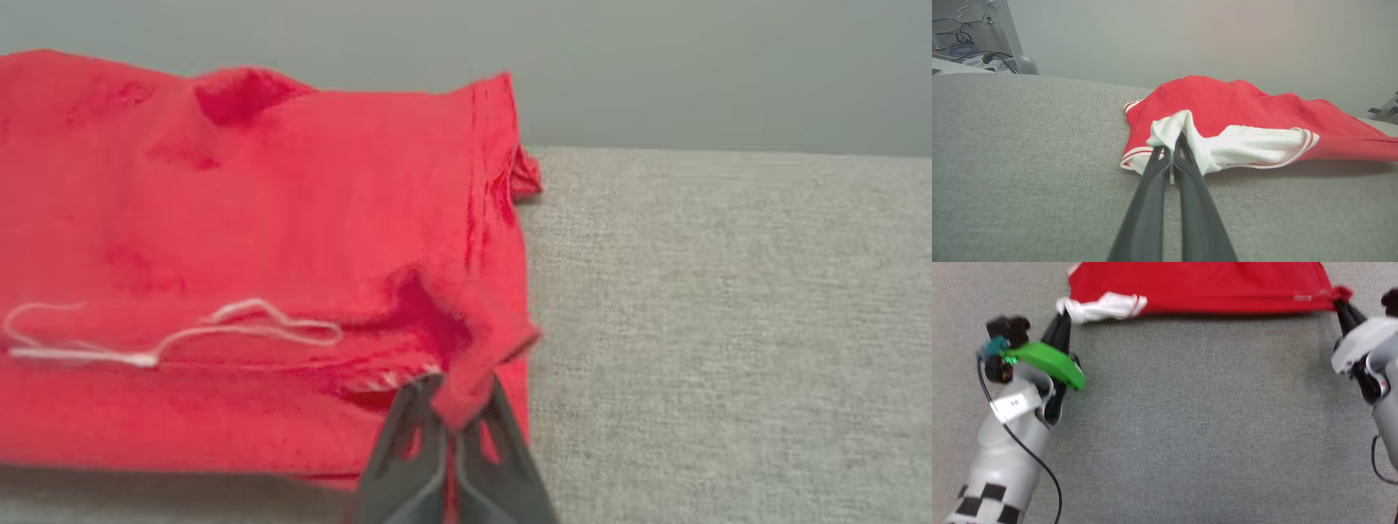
Not the pixel distance, the real one: how far is the spot at column 677, row 420 from the garment at column 47, row 232 (metres)?
0.183 m.

Verify: the spot at column 578, row 247 has smaller depth from the camera than the spot at column 677, row 420. Yes or no?
No.

So how far away from us is the garment at column 47, row 232 in this picture (metres)?
0.180 m.

